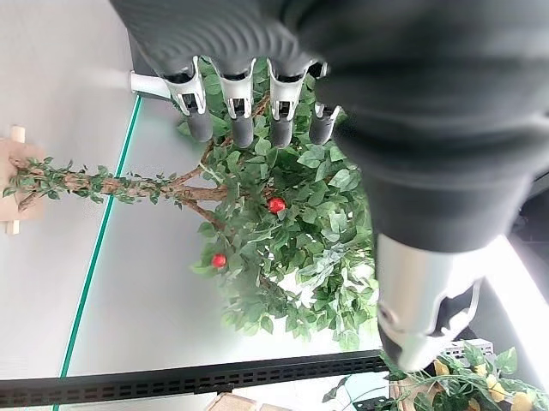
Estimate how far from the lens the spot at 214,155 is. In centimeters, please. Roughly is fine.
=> about 65 centimeters
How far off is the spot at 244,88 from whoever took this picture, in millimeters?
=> about 152 millimeters
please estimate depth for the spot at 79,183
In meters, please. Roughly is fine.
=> about 0.56 meters
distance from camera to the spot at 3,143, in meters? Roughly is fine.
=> about 0.50 meters
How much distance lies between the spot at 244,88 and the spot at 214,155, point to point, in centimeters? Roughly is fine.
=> about 52 centimeters
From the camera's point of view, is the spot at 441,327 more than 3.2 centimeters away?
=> yes
